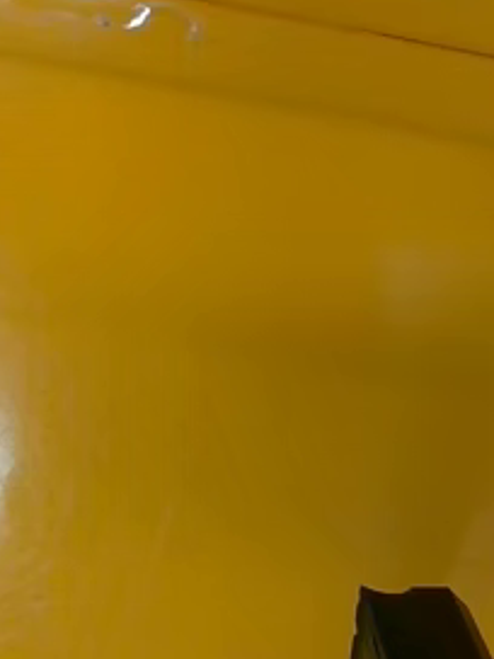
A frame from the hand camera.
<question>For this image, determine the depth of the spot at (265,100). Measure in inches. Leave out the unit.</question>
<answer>6.3</answer>
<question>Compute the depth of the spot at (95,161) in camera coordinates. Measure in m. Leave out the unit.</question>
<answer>0.226</answer>
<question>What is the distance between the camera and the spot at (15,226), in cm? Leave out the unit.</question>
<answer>23.3</answer>
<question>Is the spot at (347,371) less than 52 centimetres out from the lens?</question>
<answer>yes</answer>
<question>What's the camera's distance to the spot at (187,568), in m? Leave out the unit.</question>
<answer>0.290</answer>
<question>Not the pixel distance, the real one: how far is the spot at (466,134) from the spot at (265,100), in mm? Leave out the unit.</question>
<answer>35</answer>
